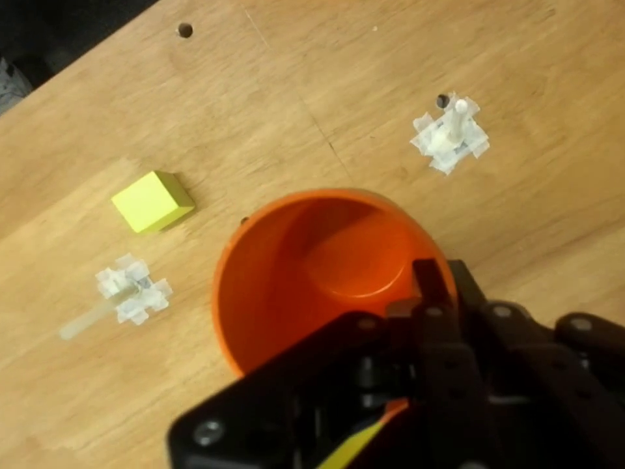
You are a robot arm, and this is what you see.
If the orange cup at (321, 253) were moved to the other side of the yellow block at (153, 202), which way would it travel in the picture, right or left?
left
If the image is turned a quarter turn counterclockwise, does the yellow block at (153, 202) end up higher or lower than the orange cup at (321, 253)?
lower
